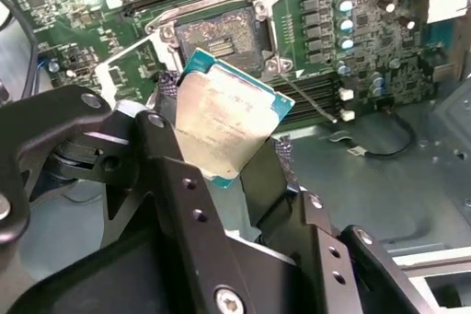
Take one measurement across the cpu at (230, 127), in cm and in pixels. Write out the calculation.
Actual size ≈ 4.0 cm
Edge pixels: (177, 97), (261, 144)
Size in the image = √((261 − 177)² + (144 − 97)²) = 96 px
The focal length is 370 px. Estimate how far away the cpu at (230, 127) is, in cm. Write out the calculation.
Distance from the camera = focal length × actual size ÷ size in the image = 370 × 4.0 ÷ 96 = 15.4 cm
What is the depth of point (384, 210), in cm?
23.5
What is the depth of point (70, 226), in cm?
31.3
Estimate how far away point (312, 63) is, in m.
0.28
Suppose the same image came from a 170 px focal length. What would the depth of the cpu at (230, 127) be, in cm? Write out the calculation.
Distance from the camera = focal length × actual size ÷ size in the image = 170 × 4.0 ÷ 96 = 7.1 cm
